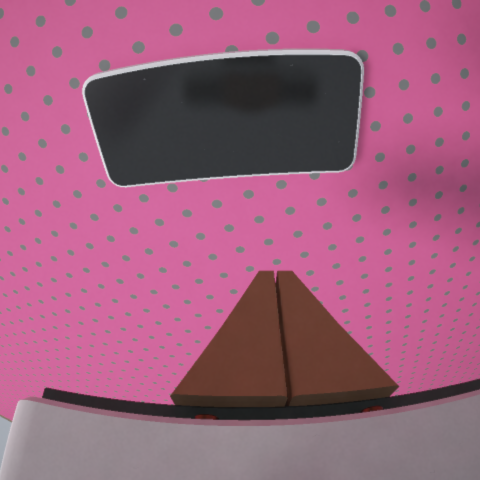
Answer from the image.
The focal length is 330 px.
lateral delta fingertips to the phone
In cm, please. Around 1.8 cm to the left.
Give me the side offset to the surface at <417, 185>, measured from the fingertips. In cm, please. 10.5 cm to the right.
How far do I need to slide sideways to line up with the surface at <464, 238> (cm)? Estimate: 17.0 cm to the right.
